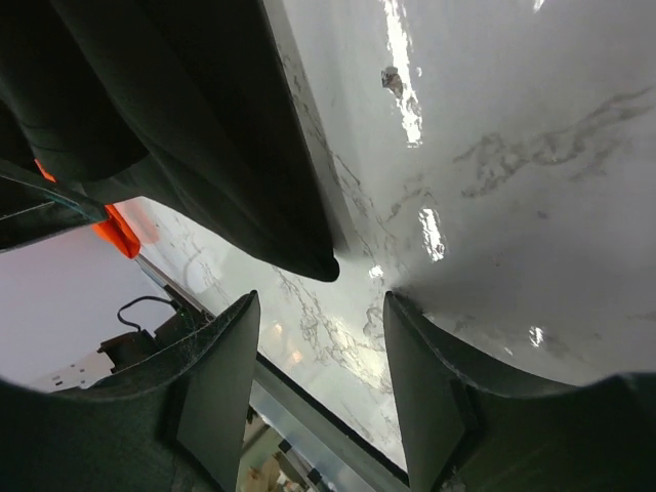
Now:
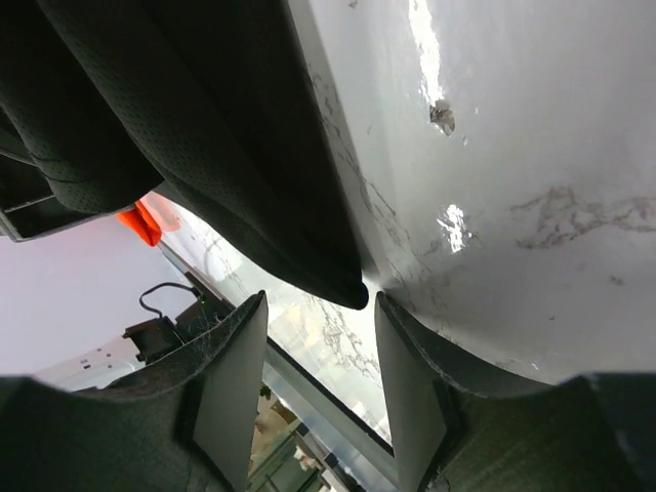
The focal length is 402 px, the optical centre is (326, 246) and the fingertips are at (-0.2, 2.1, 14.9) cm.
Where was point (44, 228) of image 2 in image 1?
[20, 239]
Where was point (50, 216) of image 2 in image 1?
[27, 227]
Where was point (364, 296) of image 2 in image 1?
[335, 270]
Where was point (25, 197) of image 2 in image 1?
[3, 210]
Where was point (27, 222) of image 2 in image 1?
[3, 235]
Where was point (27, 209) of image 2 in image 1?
[4, 221]
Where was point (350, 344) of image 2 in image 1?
[326, 334]
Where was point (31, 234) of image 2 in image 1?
[7, 245]
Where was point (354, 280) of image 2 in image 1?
[326, 256]
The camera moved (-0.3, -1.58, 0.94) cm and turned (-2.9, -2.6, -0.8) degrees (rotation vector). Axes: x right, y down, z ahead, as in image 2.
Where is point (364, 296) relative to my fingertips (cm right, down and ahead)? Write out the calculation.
Same point in image 1: (335, 270)
Lens distortion: small
Without the rotation = (335, 270) rotated by (2.9, 2.6, 0.8) degrees = (353, 250)
Disparity in y = 250 - 296 = -46 px
Pixels from centre = 250 - 246 = 4 px
Depth = (focal length × move down - pixels from centre × move ahead) / disparity = (402 × (-1.58) - 4 × 0.94) / (-46) = (-635.16 - 3.76) / (-46) = -638.92 / (-46) = 13.9 cm
Right of the camera = (x - centre x) × depth / focal length = (364 - 326) × 13.9 / 402 = 1.3 cm
Down from the camera = (y - centre y) × depth / focal length = (296 - 246) × 13.9 / 402 = 1.7 cm
Offset = (right, down, depth) - fingertips = (1.3, 1.7, 13.9) - (-0.2, 2.1, 14.9) = (1.5, -0.4, -1.0) cm
Is that point where the fingertips would close? yes
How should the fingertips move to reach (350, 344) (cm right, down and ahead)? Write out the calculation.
Same point in image 1: (326, 334)
Lens distortion: small
Without the rotation = (326, 334) rotated by (2.9, 2.6, 0.8) degrees = (343, 313)
Disparity in y = 313 - 344 = -31 px
Pixels from centre = 313 - 246 = 67 px
Depth = (focal length × move down - pixels from centre × move ahead) / disparity = (402 × (-1.58) - 67 × 0.94) / (-31) = (-635.16 - 62.98) / (-31) = -698.14 / (-31) = 22.5 cm
Right of the camera = (x - centre x) × depth / focal length = (350 - 326) × 22.5 / 402 = 1.3 cm
Down from the camera = (y - centre y) × depth / focal length = (344 - 246) × 22.5 / 402 = 5.5 cm
Offset = (right, down, depth) - fingertips = (1.3, 5.5, 22.5) - (-0.2, 2.1, 14.9) = (1.5, 3.4, 7.6) cm
Is that point where the fingertips would close? no
